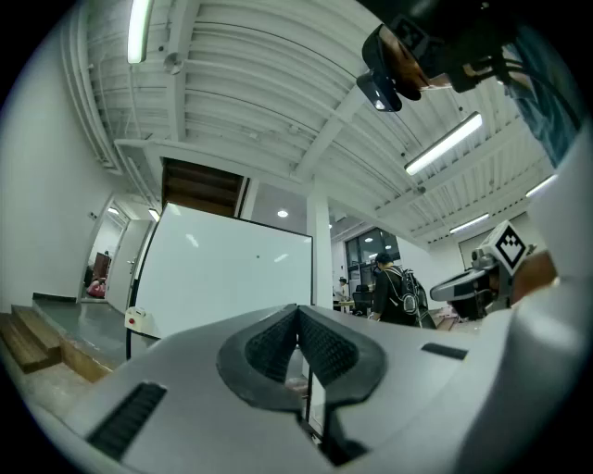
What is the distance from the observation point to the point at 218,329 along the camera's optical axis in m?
0.06

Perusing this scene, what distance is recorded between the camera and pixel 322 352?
0.235 ft

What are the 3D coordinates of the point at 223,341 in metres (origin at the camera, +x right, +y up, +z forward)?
(-0.036, -0.051, 0.055)

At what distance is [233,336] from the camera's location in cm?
5.9

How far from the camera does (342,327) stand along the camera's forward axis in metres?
0.07

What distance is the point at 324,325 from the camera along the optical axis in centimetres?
7.3

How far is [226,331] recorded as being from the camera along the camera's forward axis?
62 mm

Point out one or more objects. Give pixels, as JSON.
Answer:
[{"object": "whiteboard", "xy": [222, 269]}, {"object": "bystander", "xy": [394, 291]}]

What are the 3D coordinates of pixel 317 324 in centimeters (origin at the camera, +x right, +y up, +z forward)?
(1.3, -5.5, 7.9)

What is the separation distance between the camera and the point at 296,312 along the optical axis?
0.10 meters

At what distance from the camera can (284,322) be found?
3.35 inches
